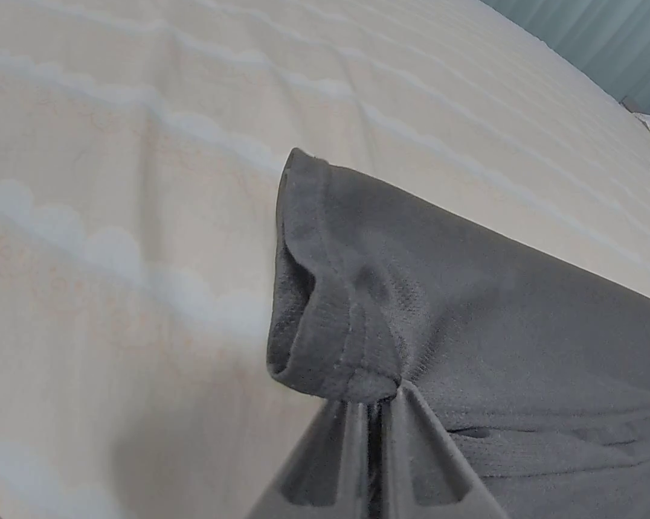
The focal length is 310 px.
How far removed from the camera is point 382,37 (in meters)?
0.269

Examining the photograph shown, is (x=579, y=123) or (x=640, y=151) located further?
(x=640, y=151)

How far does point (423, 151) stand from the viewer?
0.621 ft

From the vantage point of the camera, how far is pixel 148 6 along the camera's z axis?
18.4cm

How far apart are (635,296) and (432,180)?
0.674 ft

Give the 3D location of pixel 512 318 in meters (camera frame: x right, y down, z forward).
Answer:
(0.093, 0.032, 0.140)

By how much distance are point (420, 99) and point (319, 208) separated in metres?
0.167

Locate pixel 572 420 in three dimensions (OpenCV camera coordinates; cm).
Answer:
(12.4, 8.9, 12.3)

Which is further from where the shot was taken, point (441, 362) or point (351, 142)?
point (351, 142)

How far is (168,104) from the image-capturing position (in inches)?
5.62

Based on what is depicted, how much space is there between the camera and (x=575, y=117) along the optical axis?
0.385 meters

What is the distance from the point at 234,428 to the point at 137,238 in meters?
0.073

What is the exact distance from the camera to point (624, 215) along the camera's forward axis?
0.264 meters

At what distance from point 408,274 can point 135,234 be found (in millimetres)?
108

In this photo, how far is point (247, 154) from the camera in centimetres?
14.2

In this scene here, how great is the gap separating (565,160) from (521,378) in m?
0.276

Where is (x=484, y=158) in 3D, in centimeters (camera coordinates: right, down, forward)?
(12.0, -7.6, 21.0)

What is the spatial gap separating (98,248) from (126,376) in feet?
0.151

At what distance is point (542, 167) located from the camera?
0.785 feet

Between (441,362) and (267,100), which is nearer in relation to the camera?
(441,362)

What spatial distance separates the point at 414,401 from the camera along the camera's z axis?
0.080 meters

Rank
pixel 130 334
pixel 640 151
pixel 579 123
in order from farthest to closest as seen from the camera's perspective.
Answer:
pixel 640 151 → pixel 579 123 → pixel 130 334

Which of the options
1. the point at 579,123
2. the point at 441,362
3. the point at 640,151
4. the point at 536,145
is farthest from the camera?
the point at 640,151
